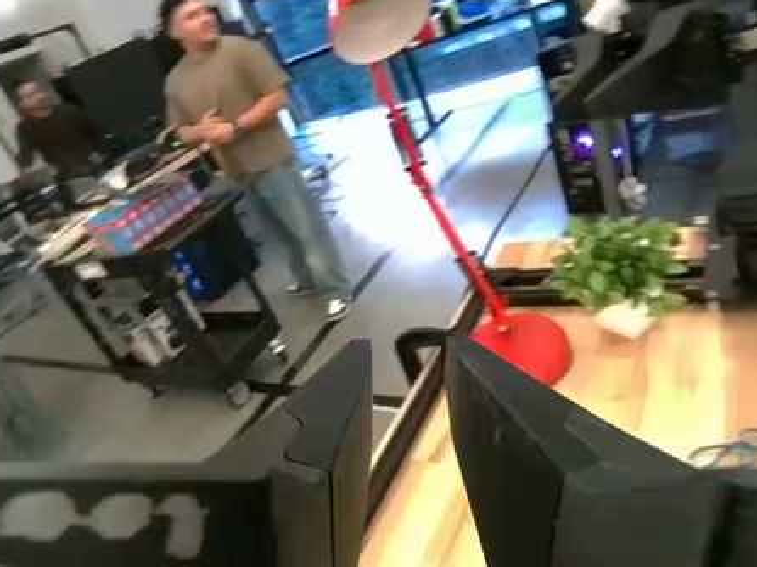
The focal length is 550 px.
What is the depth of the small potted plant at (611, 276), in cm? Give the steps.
Real size ≈ 12.7 cm
Edges: (550, 273), (664, 280)
Apparent size = √((664 - 550)² + (280 - 273)²) = 114 px
Distance from the camera = focal length · real size / apparent size = 550 · 12.7 / 114 = 61.3 cm
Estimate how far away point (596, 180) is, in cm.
257.1
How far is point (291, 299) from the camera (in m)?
3.195
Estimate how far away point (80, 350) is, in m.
3.828
